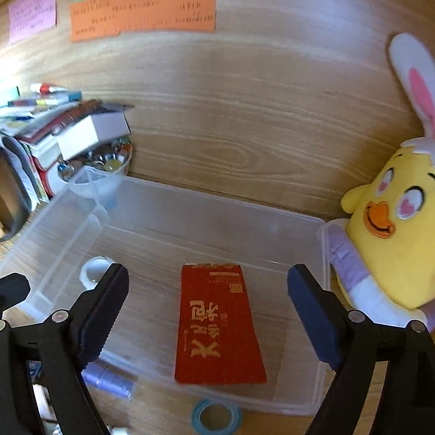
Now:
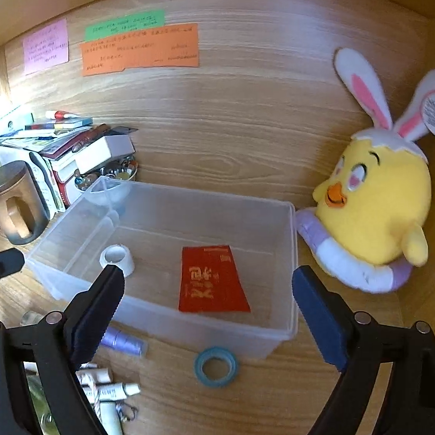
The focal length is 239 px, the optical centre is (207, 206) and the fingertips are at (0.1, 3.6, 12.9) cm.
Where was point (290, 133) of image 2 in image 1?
[322, 125]
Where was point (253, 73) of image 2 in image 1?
[282, 46]
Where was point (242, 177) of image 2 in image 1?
[259, 172]
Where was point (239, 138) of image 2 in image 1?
[259, 125]
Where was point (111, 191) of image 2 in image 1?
[98, 183]
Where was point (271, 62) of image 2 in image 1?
[306, 34]
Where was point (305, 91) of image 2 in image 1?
[345, 77]
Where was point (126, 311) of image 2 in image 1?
[112, 346]
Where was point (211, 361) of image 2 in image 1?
[210, 409]
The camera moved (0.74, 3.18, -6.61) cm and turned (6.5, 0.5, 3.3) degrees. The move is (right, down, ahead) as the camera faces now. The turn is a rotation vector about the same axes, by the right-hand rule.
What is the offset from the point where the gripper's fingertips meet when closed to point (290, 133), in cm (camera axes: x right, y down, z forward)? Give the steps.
Same point in image 1: (322, 125)
Lens distortion: too large to triangulate
Estimated depth ~ 30.6 cm
Right of the camera ~ 11.6 cm
Down from the camera ~ -10.1 cm
From the fingertips = (right, down, depth) - fingertips = (11.6, -10.1, 30.6) - (0.1, 3.6, 12.9) = (11.5, -13.7, 17.7) cm
Between the fingers? no
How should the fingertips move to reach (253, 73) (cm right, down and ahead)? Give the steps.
Same point in image 1: (282, 46)
Lens distortion: too large to triangulate
Estimated depth ~ 27.2 cm
Right of the camera ~ 6.0 cm
Down from the camera ~ -17.2 cm
From the fingertips = (right, down, depth) - fingertips = (6.0, -17.2, 27.2) - (0.1, 3.6, 12.9) = (5.9, -20.8, 14.3) cm
Between the fingers? no
